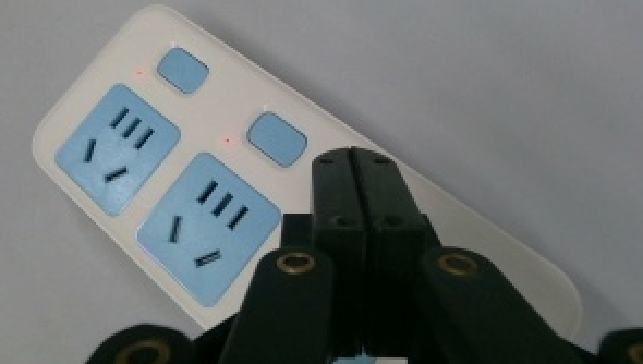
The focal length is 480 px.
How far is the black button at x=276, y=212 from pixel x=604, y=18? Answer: I don't see a black button.
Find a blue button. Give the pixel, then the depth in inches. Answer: x=277, y=136, 5.5 in
